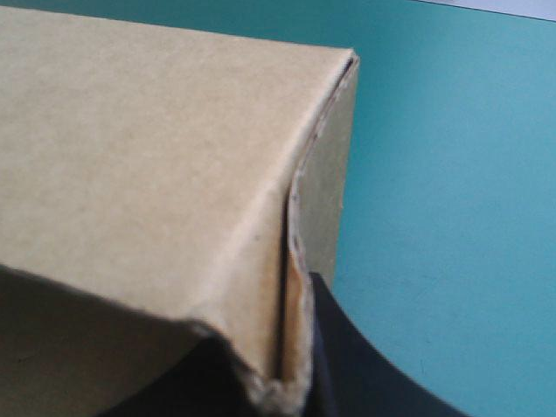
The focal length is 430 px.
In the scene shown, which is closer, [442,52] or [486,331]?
[486,331]

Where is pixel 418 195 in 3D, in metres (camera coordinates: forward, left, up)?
(0.311, -0.101, 0.010)

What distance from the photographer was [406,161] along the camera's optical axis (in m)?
0.331

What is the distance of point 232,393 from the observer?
2.61 inches

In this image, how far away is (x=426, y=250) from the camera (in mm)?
283

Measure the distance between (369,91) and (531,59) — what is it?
147 millimetres

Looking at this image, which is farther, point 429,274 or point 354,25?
point 354,25

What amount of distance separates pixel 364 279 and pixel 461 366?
7.0 centimetres

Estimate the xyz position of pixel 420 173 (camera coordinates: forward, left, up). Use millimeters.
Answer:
(322, -107, 26)

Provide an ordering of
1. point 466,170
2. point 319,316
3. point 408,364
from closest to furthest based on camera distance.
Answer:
point 319,316 → point 408,364 → point 466,170

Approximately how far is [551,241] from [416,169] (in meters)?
0.098

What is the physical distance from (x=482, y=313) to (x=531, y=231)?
0.231 ft

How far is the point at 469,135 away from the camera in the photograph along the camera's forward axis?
13.34 inches

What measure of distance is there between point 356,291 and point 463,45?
0.280m

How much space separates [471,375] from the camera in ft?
0.776

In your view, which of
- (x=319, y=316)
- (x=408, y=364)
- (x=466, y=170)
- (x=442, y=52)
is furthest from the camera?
(x=442, y=52)

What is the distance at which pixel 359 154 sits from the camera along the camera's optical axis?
341 mm

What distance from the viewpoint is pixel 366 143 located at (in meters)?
0.347

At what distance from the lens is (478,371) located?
0.779 ft

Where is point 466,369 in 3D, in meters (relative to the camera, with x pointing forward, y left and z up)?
(0.239, -0.101, -0.086)

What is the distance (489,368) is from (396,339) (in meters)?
0.049

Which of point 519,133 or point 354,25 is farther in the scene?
point 354,25

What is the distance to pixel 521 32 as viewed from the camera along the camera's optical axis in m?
0.411
